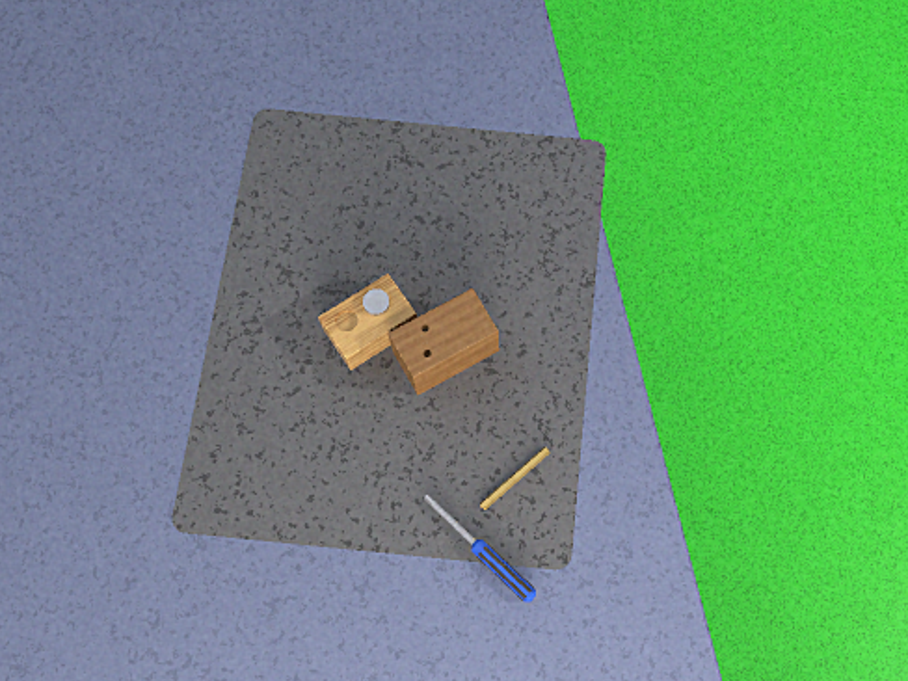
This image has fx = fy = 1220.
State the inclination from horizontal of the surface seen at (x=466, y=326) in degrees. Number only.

0

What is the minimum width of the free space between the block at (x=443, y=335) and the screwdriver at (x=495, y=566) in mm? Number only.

94

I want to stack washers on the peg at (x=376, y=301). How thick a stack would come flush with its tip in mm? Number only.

7

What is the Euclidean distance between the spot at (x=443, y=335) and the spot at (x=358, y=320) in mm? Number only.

86

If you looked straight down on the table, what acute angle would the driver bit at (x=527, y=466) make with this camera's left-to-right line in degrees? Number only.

41

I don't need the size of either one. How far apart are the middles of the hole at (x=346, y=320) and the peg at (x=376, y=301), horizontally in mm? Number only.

32

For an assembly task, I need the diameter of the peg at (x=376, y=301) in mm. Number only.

24

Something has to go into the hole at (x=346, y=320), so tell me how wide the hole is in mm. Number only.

21

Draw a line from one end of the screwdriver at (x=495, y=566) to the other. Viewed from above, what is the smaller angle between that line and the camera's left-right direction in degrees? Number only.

44

